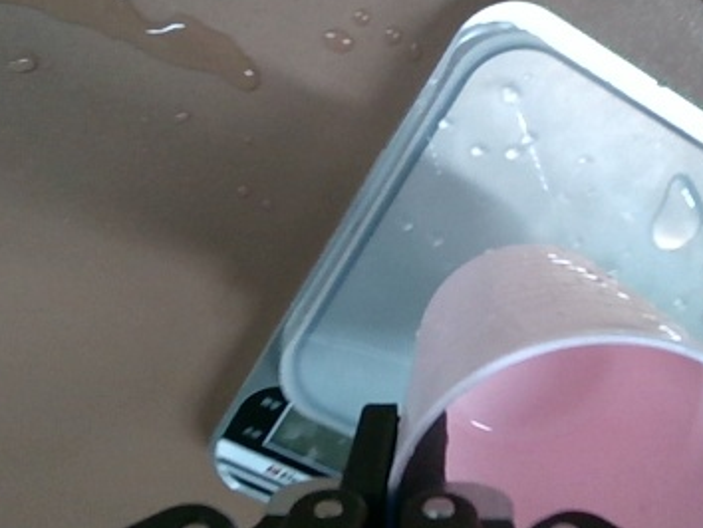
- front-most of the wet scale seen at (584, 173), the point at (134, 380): The wet scale seen at (584, 173)
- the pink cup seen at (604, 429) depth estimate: 0.201 m
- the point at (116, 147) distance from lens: 0.270 m
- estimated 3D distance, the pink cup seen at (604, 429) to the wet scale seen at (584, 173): 0.076 m
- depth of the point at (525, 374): 0.213 m
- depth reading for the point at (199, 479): 0.326 m
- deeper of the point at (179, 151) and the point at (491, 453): The point at (179, 151)
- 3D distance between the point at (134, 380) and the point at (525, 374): 0.161 m
